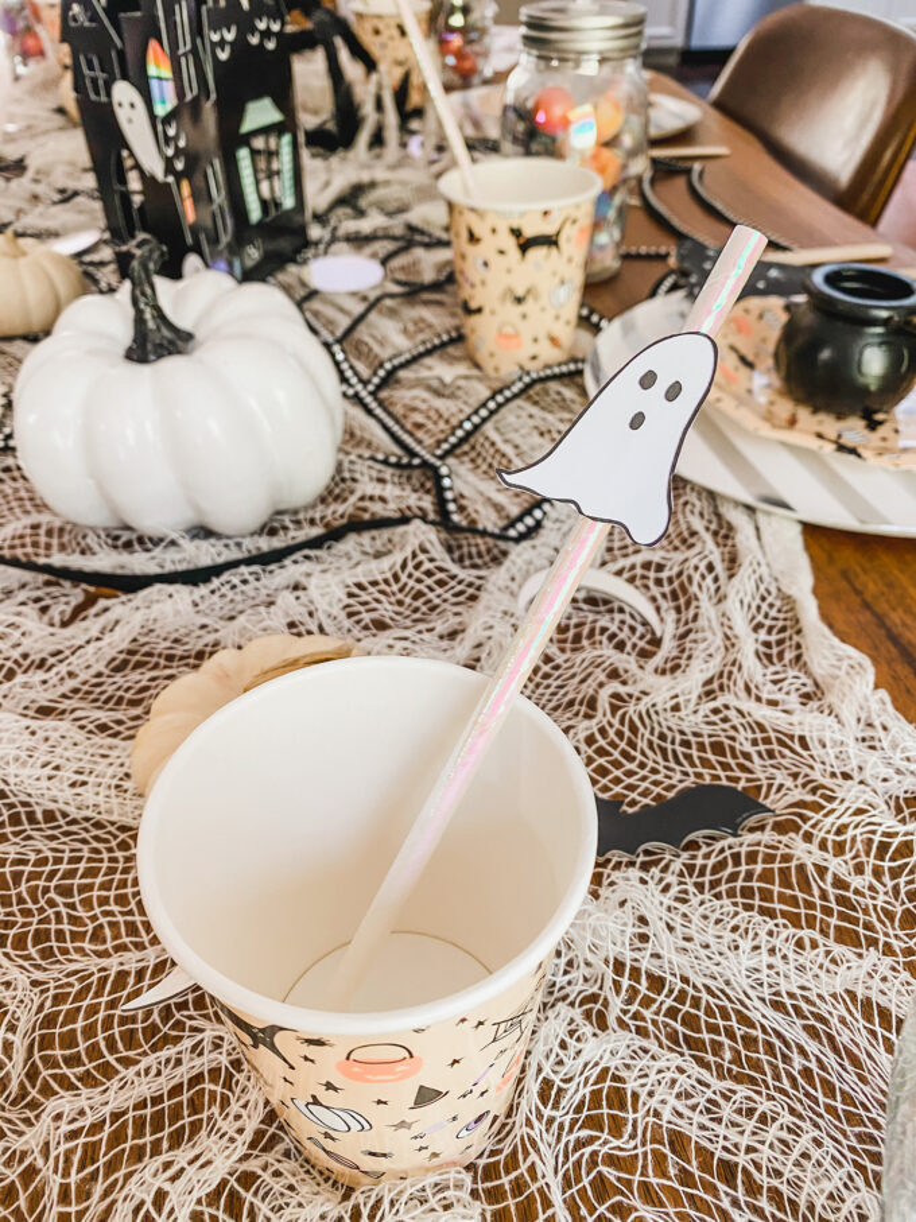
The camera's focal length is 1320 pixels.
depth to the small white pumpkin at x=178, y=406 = 40 cm
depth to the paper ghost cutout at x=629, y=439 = 23 cm
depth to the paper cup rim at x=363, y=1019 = 22 cm
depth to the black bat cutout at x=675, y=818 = 33 cm
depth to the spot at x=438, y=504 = 45 cm
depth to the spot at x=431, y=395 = 52 cm
